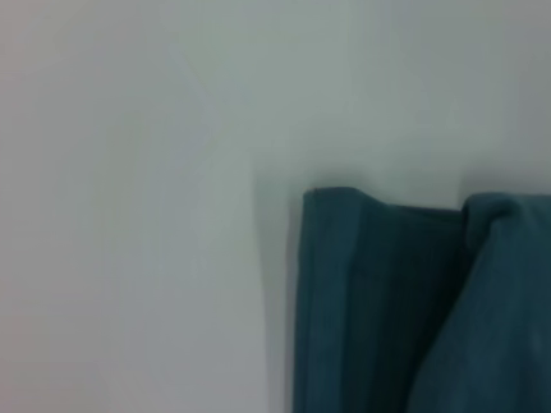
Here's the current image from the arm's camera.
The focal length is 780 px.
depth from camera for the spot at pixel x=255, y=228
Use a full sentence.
The spot at pixel x=255, y=228 is at a depth of 219 millimetres.
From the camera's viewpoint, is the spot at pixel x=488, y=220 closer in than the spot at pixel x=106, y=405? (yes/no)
No
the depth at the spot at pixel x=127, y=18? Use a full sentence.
The spot at pixel x=127, y=18 is at a depth of 228 millimetres.
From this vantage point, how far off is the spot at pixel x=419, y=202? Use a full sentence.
The range from the camera to the spot at pixel x=419, y=202 is 238 millimetres.
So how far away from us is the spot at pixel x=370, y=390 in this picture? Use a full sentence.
The photo places the spot at pixel x=370, y=390 at a depth of 207 millimetres.
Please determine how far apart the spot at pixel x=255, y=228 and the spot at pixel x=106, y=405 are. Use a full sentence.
Taking depth into account, the spot at pixel x=255, y=228 and the spot at pixel x=106, y=405 are 62 millimetres apart.
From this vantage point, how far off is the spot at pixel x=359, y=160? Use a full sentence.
Seen from the camera, the spot at pixel x=359, y=160 lies at a depth of 236 millimetres.
